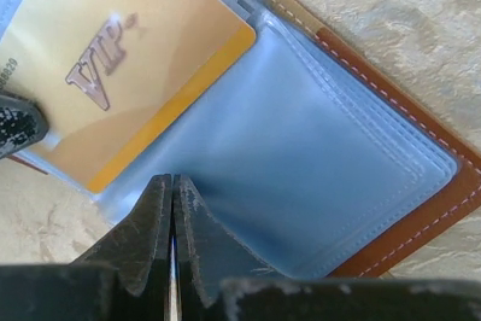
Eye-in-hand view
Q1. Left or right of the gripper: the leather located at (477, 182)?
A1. right

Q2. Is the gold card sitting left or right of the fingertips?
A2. left

